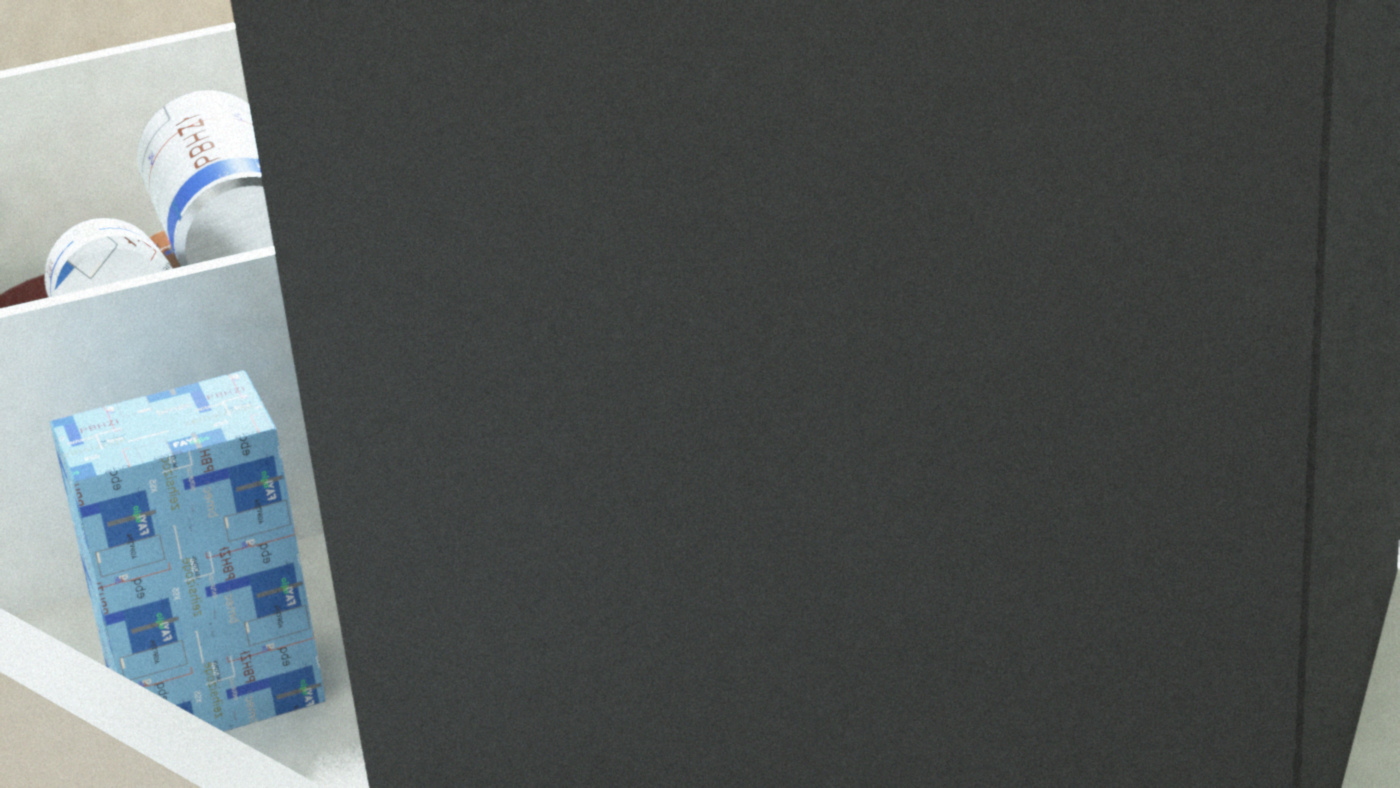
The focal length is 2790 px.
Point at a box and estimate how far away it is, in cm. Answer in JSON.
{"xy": [193, 550], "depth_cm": 129.4}
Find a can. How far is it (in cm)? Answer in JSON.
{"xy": [205, 177], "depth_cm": 146.6}
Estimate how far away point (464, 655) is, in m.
1.21
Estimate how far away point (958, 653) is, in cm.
111.7
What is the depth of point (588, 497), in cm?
114.1
